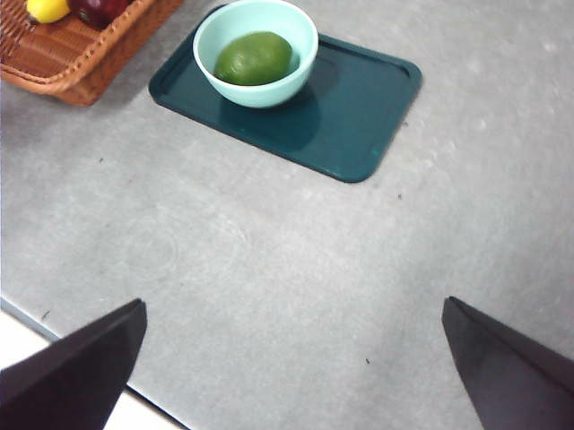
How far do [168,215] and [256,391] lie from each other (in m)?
0.177

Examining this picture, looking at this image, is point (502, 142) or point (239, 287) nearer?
point (239, 287)

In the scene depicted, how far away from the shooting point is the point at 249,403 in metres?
0.307

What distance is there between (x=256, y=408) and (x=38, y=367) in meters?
0.252

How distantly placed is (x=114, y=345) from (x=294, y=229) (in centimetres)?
26.9

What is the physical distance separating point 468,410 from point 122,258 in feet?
1.009

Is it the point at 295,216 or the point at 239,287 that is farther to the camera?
the point at 295,216

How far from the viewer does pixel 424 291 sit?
33.8 centimetres

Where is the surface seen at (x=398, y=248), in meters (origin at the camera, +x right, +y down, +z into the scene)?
(0.092, 0.030, 0.355)

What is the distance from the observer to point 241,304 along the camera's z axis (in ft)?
1.119

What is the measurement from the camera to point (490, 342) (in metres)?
0.095

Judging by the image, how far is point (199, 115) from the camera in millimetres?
425

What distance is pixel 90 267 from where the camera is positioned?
1.187 feet

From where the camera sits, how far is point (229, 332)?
0.331 m

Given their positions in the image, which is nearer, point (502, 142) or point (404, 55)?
point (502, 142)

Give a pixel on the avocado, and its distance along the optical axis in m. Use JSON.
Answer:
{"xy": [255, 57], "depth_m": 0.383}

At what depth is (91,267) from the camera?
14.25 inches

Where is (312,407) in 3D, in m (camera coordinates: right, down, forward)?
(0.014, 0.145, 0.304)
